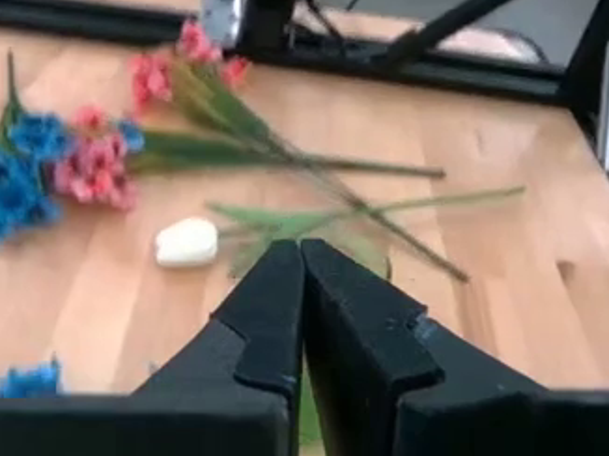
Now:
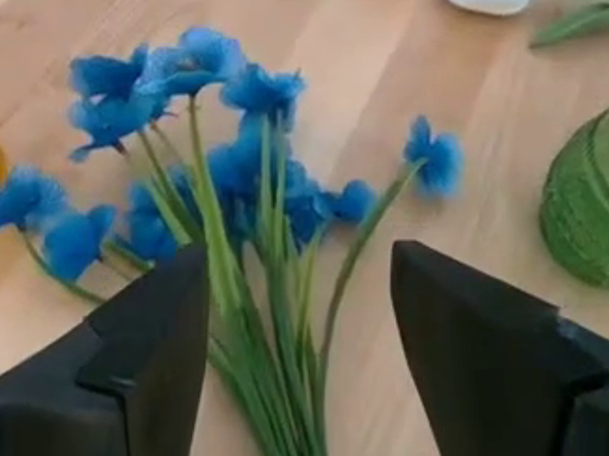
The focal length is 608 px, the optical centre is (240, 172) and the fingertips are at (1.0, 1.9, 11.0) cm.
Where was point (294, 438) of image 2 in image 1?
out of view
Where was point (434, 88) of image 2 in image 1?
[164, 335]
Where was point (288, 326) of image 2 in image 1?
out of view
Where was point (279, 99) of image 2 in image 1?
[38, 387]
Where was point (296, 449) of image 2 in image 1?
out of view
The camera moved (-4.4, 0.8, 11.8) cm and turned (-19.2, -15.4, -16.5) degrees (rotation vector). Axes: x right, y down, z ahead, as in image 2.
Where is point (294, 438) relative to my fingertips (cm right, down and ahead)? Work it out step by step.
In image 1: out of view, so can't triangulate
Depth by eye ≈ 20.1 cm
Right of the camera = (x - centre x) * depth / focal length = (294 - 240) * 20.1 / 608 = 1.8 cm
Down from the camera = (y - centre y) * depth / focal length = (438 - 172) * 20.1 / 608 = 8.8 cm
From the fingertips = (right, down, depth) - fingertips = (1.8, 8.8, 20.1) - (1.0, 1.9, 11.0) = (0.8, 6.9, 9.1) cm
Is that point where the fingertips would close? no
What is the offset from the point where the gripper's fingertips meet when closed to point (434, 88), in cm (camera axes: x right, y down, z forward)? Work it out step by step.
In image 1: (164, 335)
Lens distortion: small
With the camera's turn undone = (164, 335) rotated by (19.2, 15.4, 16.5) degrees = (315, 125)
Disparity in x = 315 - 434 = -119 px
Pixels from centre = 315 - 240 = 75 px
Depth = (focal length * move right - pixels from centre * move ahead) / disparity = (608 * (-4.4) - 75 * 11.8) / (-119) = (-2675.2 - 885) / (-119) = -3560.2 / (-119) = 29.9 cm
Right of the camera = (x - centre x) * depth / focal length = (434 - 240) * 29.9 / 608 = 9.5 cm
Down from the camera = (y - centre y) * depth / focal length = (88 - 172) * 29.9 / 608 = -4.1 cm
From the fingertips = (right, down, depth) - fingertips = (9.5, -4.1, 29.9) - (1.0, 1.9, 11.0) = (8.5, -6.0, 18.9) cm
Is that point where the fingertips would close? no
